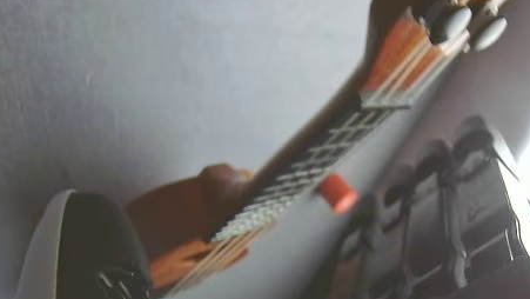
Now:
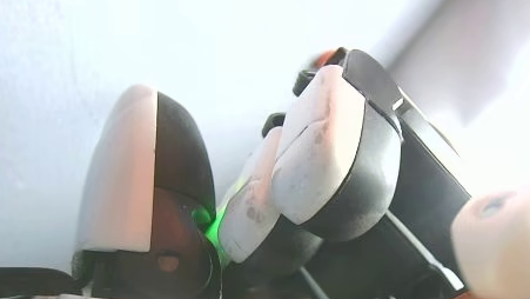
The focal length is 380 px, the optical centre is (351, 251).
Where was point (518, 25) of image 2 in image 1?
[501, 120]
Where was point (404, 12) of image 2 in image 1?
[393, 129]
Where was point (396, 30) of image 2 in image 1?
[387, 144]
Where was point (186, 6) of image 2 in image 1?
hidden
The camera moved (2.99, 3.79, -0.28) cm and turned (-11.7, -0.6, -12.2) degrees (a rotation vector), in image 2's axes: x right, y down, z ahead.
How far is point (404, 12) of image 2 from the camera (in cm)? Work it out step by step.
Match in image 1: (393, 129)
Lens distortion: small
Corrected for the turn = (393, 129) rotated by (11.7, 0.6, 12.2) degrees = (437, 50)
Shift in y = 50 - 12 = 38 px
Pixels from centre = 50 - 251 = -201 px
Depth = (focal length · move down - pixels from centre · move ahead) / shift = (380 · 3.79 - (-201) · (-0.28)) / 38 = (1440.2 - 56.28) / 38 = 1383.92 / 38 = 36.4 cm
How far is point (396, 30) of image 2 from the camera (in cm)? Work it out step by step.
Match in image 1: (387, 144)
Lens distortion: small
Corrected for the turn = (387, 144) rotated by (11.7, 0.6, 12.2) degrees = (426, 66)
Shift in y = 66 - 30 = 36 px
Pixels from centre = 66 - 251 = -185 px
Depth = (focal length · move down - pixels from centre · move ahead) / shift = (380 · 3.79 - (-185) · (-0.28)) / 36 = (1440.2 - 51.8) / 36 = 1388.4 / 36 = 38.6 cm
